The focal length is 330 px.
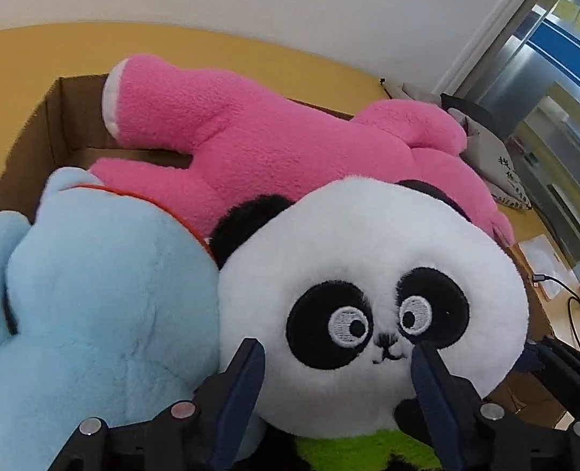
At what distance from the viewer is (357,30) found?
0.656 metres

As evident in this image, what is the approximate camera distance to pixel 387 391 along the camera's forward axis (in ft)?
0.381

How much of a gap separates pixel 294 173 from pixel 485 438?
0.181 metres

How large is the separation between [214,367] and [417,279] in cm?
9.5

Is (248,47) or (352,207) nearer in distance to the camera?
(352,207)

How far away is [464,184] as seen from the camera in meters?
0.254

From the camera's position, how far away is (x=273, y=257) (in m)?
0.138

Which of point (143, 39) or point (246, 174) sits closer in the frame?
point (246, 174)

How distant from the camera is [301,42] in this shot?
0.660 meters

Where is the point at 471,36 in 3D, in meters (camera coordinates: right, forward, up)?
(0.476, 0.686, 0.571)

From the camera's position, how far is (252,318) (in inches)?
5.21

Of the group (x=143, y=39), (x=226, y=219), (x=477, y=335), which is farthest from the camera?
(x=143, y=39)

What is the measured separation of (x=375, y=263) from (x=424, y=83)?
2.920ft

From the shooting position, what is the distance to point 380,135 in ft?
0.813

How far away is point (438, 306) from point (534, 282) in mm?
474

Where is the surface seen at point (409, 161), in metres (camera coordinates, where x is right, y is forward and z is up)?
(0.095, 0.250, 0.062)

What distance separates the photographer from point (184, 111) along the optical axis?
0.205m

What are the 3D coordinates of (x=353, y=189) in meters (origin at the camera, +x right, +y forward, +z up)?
(0.028, 0.142, 0.021)

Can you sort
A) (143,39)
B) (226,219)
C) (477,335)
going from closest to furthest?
(477,335)
(226,219)
(143,39)

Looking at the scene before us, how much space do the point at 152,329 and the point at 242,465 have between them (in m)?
0.114

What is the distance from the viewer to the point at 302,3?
57.8cm
